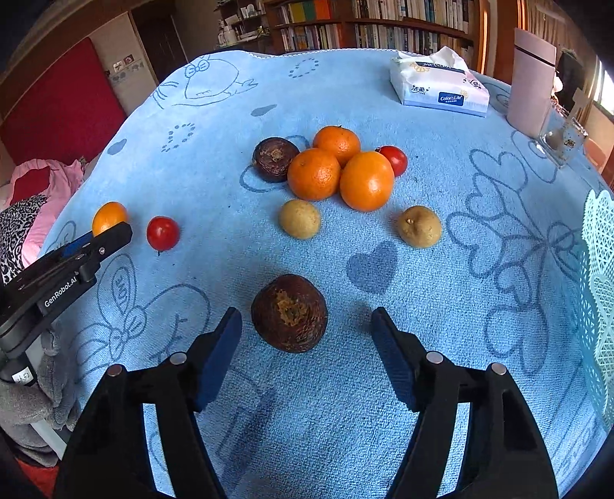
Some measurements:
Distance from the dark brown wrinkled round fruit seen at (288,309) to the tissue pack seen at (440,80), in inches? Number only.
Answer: 11.9
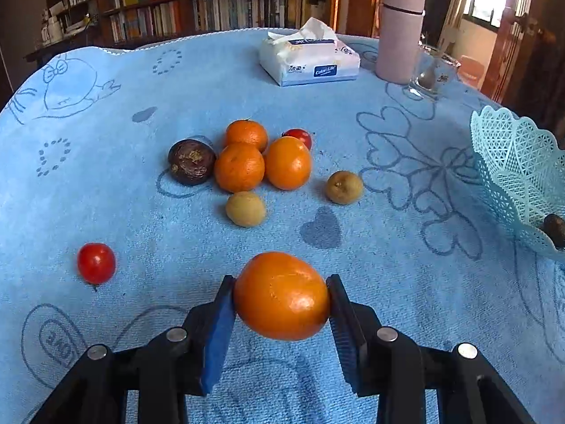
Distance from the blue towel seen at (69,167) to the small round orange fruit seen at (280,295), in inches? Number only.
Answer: 10.7
